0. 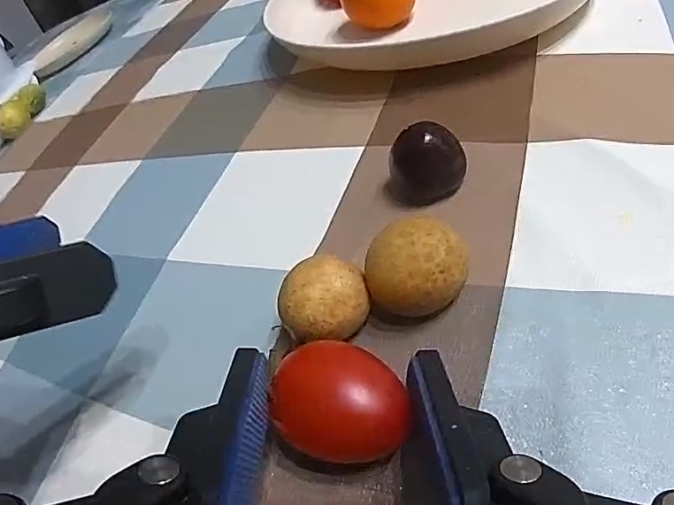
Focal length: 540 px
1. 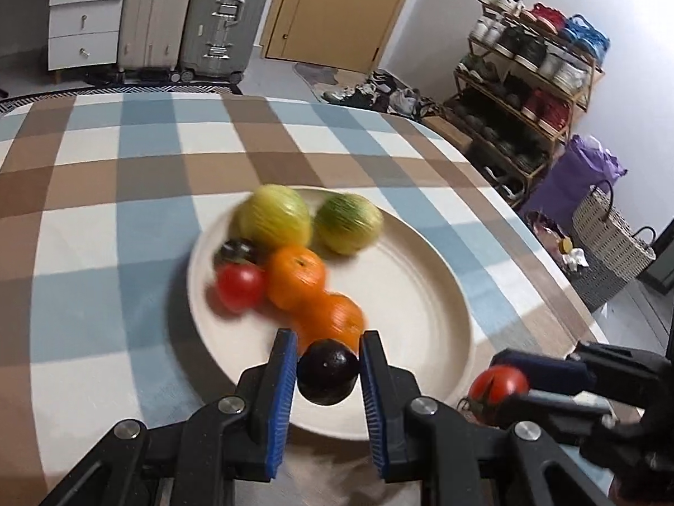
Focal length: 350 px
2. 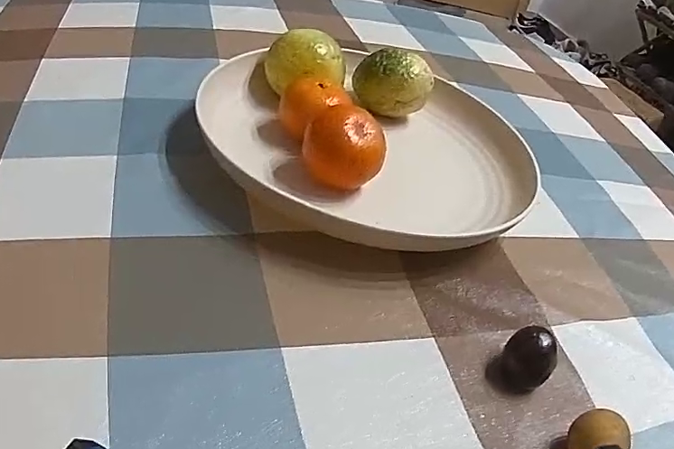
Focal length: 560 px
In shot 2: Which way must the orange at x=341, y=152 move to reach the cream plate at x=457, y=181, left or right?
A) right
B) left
A)
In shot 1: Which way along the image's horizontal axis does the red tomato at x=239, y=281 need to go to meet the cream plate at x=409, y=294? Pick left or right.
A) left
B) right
B)
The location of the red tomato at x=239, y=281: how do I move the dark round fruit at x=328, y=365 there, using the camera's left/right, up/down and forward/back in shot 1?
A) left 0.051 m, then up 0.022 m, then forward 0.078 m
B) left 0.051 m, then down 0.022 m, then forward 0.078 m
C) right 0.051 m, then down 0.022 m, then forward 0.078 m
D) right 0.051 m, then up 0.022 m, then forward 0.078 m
A)
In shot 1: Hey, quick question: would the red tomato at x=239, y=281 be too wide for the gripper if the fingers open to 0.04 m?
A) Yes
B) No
B)
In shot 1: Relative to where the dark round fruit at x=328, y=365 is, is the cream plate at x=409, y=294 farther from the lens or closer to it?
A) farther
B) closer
A)
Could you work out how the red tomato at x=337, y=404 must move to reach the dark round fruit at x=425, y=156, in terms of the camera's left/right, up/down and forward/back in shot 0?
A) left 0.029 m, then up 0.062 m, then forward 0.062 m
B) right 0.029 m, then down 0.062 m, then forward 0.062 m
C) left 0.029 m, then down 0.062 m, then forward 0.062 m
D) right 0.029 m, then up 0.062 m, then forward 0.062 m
D)
